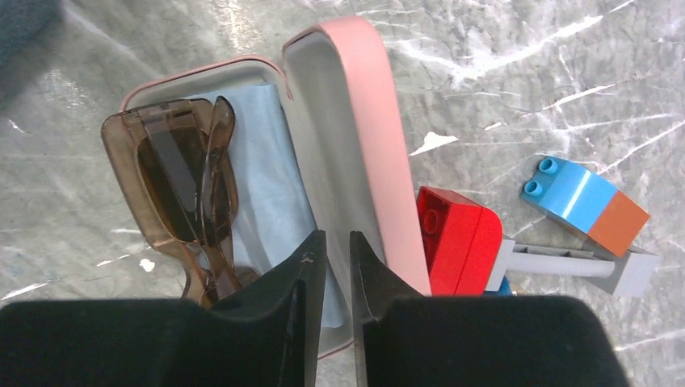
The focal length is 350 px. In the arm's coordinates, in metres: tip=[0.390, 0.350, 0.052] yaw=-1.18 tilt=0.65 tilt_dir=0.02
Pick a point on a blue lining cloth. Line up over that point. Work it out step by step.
Blue lining cloth: at (271, 185)
Spot straight below the gripper: (327, 222)
Gap right in the picture ≈ -0.024 m
Gap up in the picture ≈ 0.015 m
Picture right, in the arm's axes = (cos(yaw), sin(yaw)) = (cos(-1.18), sin(-1.18)) = (0.381, -0.925)
Picture up, in the arm's axes = (-sin(yaw), cos(yaw)) = (0.925, 0.381)
Move = gap right × picture right + gap up × picture up = -0.024 × (0.381, -0.925) + 0.015 × (0.925, 0.381) = (0.005, 0.028) m
New position = tip + move = (0.390, 0.350) + (0.005, 0.028) = (0.395, 0.378) m
Distance to move = √(0.005² + 0.028²) = 0.028 m
Lined up already (within 0.02 m)? 0.028 ≥ 0.02, so no
